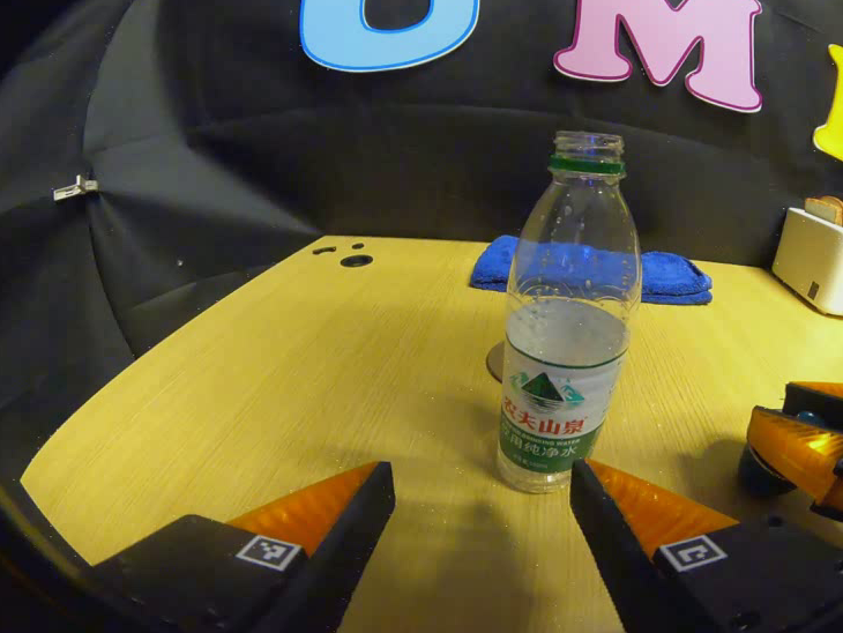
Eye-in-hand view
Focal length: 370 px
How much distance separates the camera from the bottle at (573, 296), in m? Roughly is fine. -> 0.15 m.
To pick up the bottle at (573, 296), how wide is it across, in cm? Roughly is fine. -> 6 cm.
